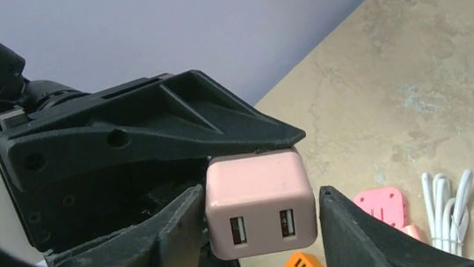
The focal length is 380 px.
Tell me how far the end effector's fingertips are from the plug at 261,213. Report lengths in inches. 0.6 in
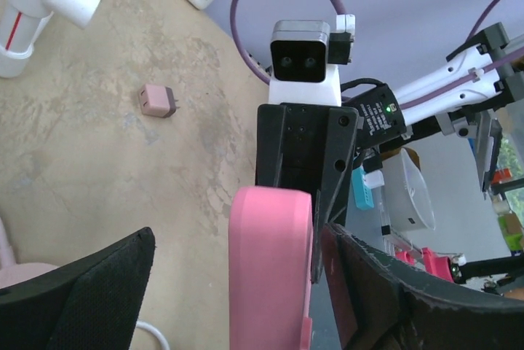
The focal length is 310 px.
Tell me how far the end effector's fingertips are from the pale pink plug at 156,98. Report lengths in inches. 14.2 in
